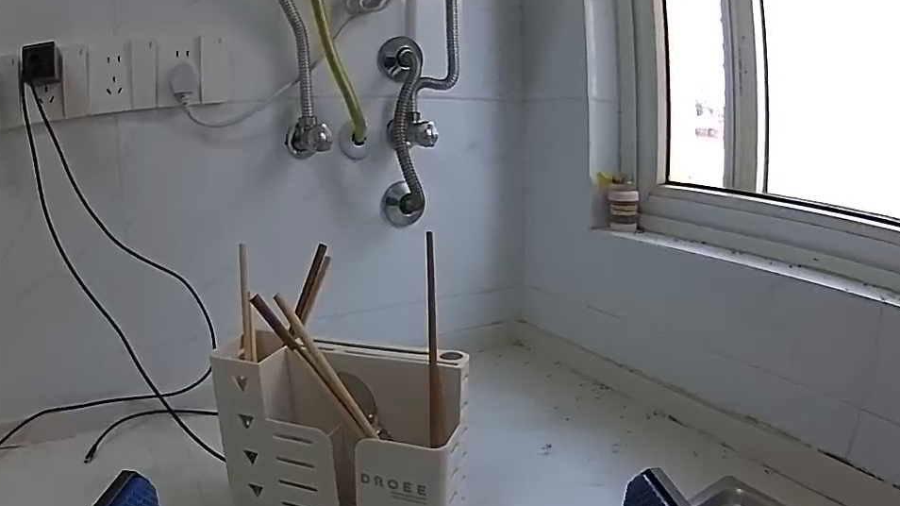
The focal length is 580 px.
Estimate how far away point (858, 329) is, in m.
0.439
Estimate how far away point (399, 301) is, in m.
0.849
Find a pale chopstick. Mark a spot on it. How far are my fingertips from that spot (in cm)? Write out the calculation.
Where the fingertips would meet: pixel (393, 475), depth ≈ 12.9 cm
Pale chopstick: pixel (307, 343), depth ≈ 41.9 cm
Forward = object depth - fingertip depth = 41.9 - 12.9 = 29.0 cm
Right of the fingertips ≈ -6.1 cm
Down from the fingertips ≈ -1.7 cm
Distance = √(forward² + right² + down²) = √(29.0² + (-6.1)² + (-1.7)²) = 29.7 cm
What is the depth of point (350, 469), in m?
0.461
